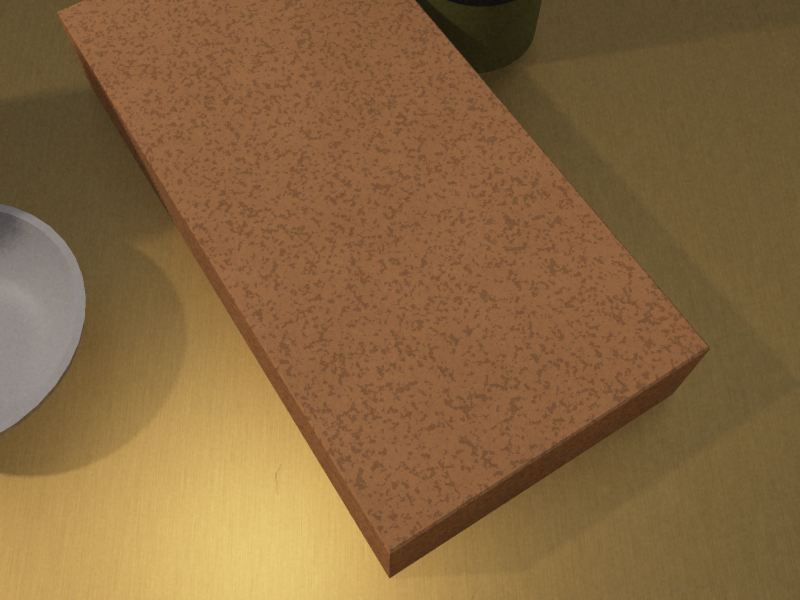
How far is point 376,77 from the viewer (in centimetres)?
33.5

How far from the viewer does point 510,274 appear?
299 mm

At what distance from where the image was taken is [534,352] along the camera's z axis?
287 millimetres

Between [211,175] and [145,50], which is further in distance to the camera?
[145,50]

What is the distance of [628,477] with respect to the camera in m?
0.315

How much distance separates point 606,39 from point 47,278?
258mm

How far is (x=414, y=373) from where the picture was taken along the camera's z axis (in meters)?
0.283

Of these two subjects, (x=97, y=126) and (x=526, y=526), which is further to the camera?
(x=97, y=126)

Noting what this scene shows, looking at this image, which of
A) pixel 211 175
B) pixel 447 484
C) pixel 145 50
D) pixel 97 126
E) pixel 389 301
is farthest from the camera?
pixel 97 126

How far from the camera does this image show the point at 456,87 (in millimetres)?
334

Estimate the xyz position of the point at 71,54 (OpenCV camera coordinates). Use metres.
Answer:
(-0.144, -0.108, 0.395)

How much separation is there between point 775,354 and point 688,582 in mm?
94

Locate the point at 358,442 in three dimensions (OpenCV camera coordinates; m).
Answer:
(-0.013, 0.043, 0.273)

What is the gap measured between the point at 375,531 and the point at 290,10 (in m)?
0.203

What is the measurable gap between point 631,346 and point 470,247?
0.204ft

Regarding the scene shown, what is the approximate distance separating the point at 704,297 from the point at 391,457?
150 mm

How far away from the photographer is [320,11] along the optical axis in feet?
1.146

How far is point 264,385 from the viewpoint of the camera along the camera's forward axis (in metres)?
0.328

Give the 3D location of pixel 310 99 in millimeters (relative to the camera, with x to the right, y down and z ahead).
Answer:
(-33, -74, 330)

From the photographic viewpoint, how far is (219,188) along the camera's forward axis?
0.313 m

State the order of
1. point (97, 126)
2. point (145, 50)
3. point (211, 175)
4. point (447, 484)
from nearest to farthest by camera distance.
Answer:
point (447, 484)
point (211, 175)
point (145, 50)
point (97, 126)

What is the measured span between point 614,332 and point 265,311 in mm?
113
